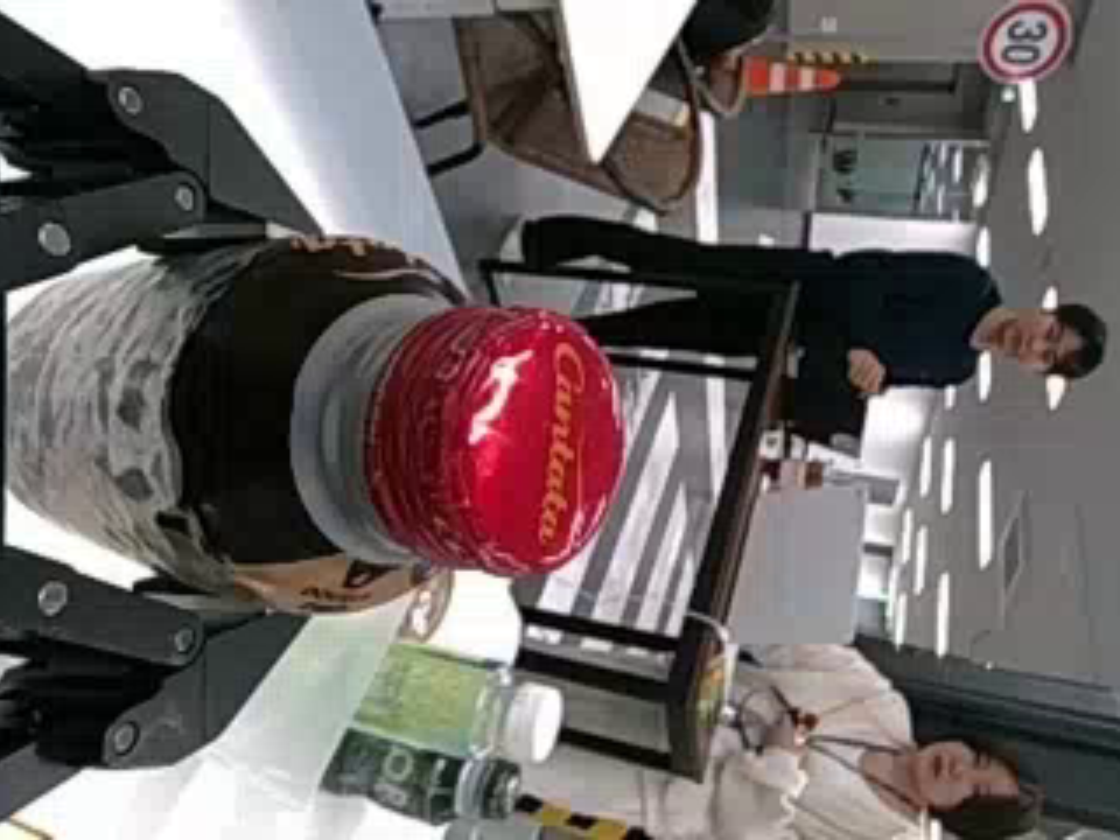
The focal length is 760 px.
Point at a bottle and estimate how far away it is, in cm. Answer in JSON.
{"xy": [446, 705], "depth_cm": 40.8}
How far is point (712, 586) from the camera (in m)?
1.335
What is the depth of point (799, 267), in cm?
204.2
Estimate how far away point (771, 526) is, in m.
1.531
